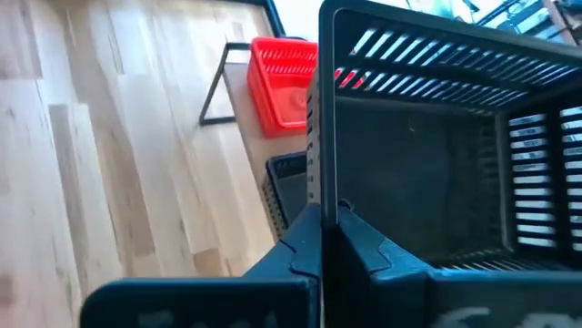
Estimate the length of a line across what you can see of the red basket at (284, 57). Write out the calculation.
Actual span ≈ 13.1 cm
Edge pixels: (273, 137), (285, 39)
Span in pixels = sqrt((285 - 273)^2 + (137 - 39)^2) = 99 px
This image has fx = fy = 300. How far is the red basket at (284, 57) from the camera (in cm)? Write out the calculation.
Depth = focal length * actual span / span in pixels = 300 * 13.1 / 99 = 39.7 cm
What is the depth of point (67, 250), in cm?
35.6
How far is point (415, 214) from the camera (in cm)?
18.5
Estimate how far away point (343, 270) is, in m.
0.080
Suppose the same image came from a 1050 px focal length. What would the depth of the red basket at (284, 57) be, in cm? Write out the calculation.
Depth = focal length * actual span / span in pixels = 1050 * 13.1 / 99 = 138.9 cm
